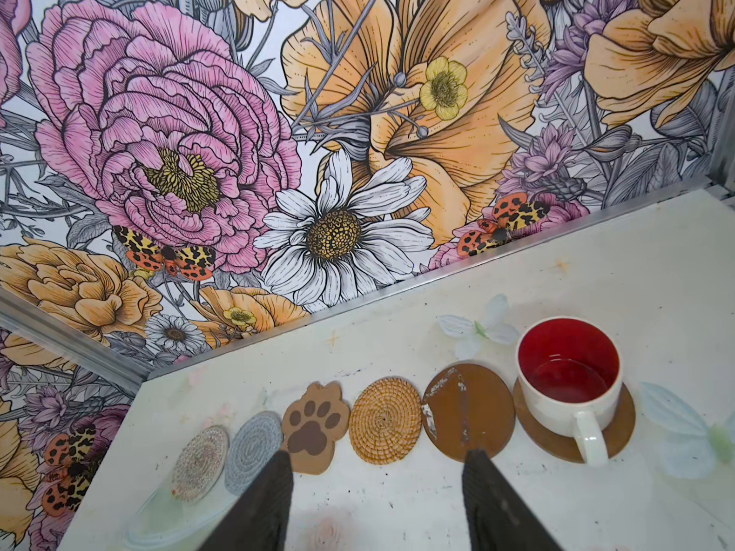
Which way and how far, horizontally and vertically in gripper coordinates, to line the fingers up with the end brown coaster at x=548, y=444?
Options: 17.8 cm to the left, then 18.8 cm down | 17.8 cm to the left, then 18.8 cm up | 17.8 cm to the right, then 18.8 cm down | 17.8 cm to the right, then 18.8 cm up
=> 17.8 cm to the right, then 18.8 cm down
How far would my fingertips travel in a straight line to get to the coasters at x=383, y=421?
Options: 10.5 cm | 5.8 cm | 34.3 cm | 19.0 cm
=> 34.3 cm
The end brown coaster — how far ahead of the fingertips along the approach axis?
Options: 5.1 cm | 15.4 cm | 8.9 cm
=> 15.4 cm
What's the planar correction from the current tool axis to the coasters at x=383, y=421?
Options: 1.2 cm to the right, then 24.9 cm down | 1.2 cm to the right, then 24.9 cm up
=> 1.2 cm to the right, then 24.9 cm down
